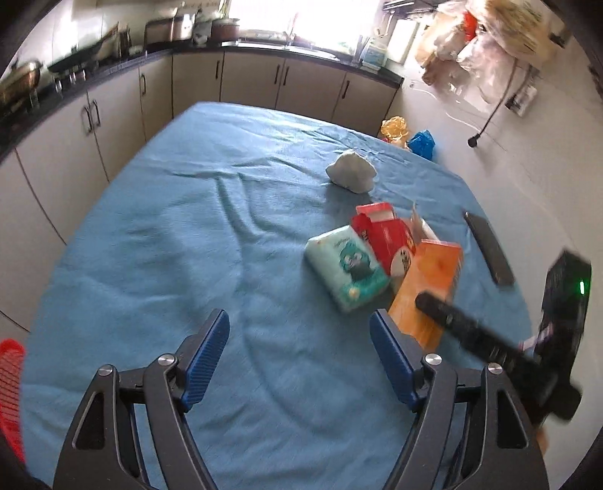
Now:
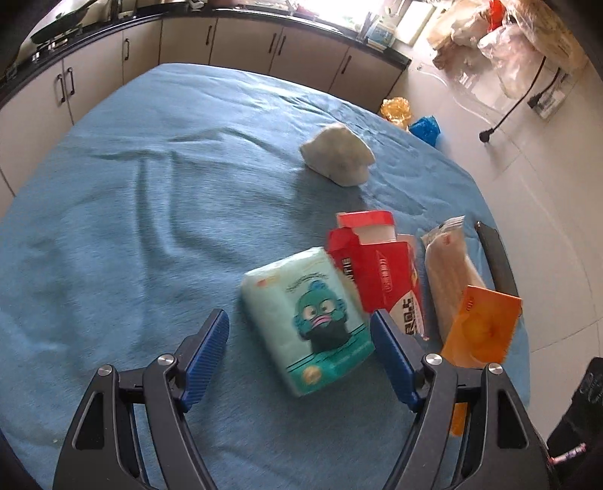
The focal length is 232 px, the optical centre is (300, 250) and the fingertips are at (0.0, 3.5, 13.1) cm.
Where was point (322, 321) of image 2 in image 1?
[355, 263]
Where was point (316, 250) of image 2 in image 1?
[346, 227]
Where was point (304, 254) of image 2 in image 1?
[340, 229]
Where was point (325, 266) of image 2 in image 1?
[353, 234]
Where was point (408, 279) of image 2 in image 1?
[402, 240]
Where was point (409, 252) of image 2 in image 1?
[402, 225]
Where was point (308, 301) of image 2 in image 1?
[346, 253]
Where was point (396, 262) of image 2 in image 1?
[393, 231]
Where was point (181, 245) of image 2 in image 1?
[262, 229]
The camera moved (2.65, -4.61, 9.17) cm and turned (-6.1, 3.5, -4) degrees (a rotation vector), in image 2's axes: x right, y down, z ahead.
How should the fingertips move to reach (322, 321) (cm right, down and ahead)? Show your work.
Same point in image 1: (355, 263)
Lens distortion: small
Corrected for the turn = (355, 263) rotated by (6.1, -3.5, 4) degrees = (340, 242)
Shift in y = 242 − 321 = -79 px
Pixels from centre = 242 − 250 = -8 px
Depth = (focal length × move down − pixels from centre × move ahead) ÷ shift = (232 × (-4.61) − (-8) × 9.17) ÷ (-79) = (-1069.52 − (-73.36)) ÷ (-79) = -996.16 ÷ (-79) = 12.6 cm
Right of the camera = (x − centre x) × depth ÷ focal length = (322 − 300) × 12.6 ÷ 232 = 1.2 cm
Down from the camera = (y − centre y) × depth ÷ focal length = (321 − 250) × 12.6 ÷ 232 = 3.9 cm
Offset = (right, down, depth) − fingertips = (1.2, 3.9, 12.6) − (0.0, 3.5, 13.1) = (1.2, 0.4, -0.5) cm
Is that point where the fingertips would close? yes
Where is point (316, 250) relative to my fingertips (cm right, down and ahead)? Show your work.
Same point in image 1: (346, 227)
Lens distortion: small
Corrected for the turn = (346, 227) rotated by (6.1, -3.5, 4) degrees = (334, 205)
Shift in y = 205 − 250 = -45 px
Pixels from centre = 205 − 250 = -45 px
Depth = (focal length × move down − pixels from centre × move ahead) ÷ shift = (232 × (-4.61) − (-45) × 9.17) ÷ (-45) = (-1069.52 − (-412.65)) ÷ (-45) = -656.87 ÷ (-45) = 14.6 cm
Right of the camera = (x − centre x) × depth ÷ focal length = (316 − 300) × 14.6 ÷ 232 = 1.0 cm
Down from the camera = (y − centre y) × depth ÷ focal length = (250 − 250) × 14.6 ÷ 232 = 0.0 cm
Offset = (right, down, depth) − fingertips = (1.0, 0.0, 14.6) − (0.0, 3.5, 13.1) = (1.0, -3.5, 1.5) cm
Is that point where the fingertips would close? no
